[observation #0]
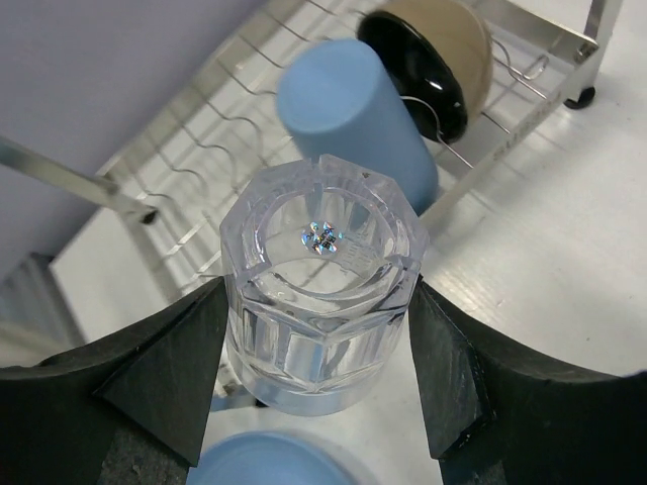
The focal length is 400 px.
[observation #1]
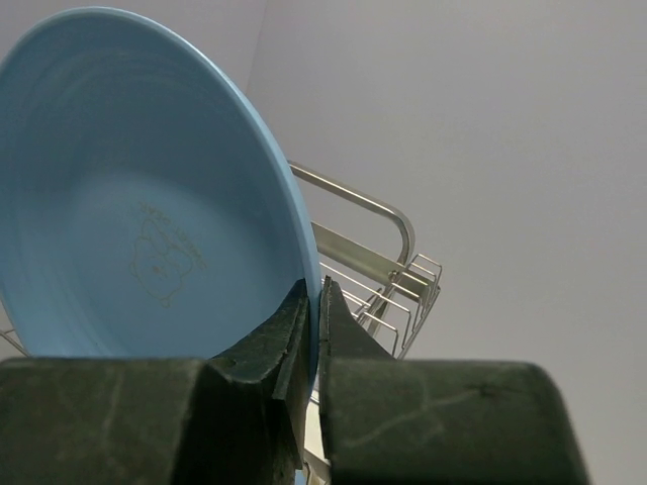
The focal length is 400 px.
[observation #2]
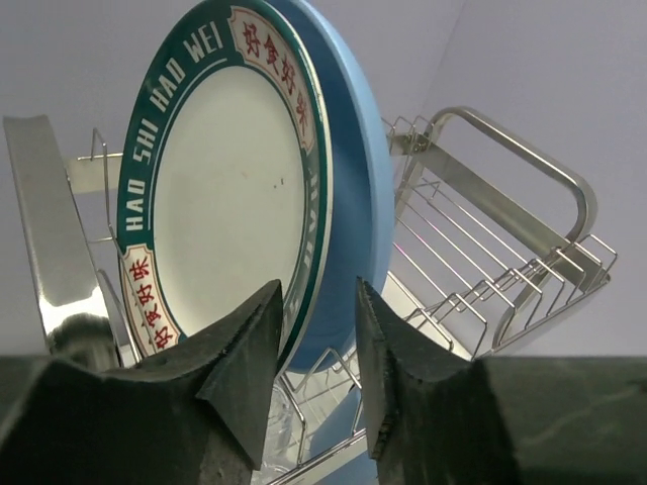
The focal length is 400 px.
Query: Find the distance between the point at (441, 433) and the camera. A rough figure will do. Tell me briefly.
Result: Looks like 0.05 m.
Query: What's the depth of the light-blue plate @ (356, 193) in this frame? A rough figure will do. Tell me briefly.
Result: It's about 0.15 m away.
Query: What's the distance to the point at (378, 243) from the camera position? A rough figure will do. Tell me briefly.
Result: That's 0.15 m.
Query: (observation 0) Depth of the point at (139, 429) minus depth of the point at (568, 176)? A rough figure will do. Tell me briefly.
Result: Estimated -0.24 m.
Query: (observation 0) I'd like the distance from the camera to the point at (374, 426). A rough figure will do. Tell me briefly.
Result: Close to 0.32 m.
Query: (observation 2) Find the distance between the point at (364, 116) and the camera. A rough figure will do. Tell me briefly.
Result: Roughly 0.14 m.
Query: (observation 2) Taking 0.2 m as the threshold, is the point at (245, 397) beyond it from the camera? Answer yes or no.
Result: no
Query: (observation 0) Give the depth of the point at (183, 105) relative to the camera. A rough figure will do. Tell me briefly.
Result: The depth is 0.43 m.
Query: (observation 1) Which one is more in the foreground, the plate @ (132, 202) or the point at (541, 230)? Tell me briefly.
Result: Should be the plate @ (132, 202).
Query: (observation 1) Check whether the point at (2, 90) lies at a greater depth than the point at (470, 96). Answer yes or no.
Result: no
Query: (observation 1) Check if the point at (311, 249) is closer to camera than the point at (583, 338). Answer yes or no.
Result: yes
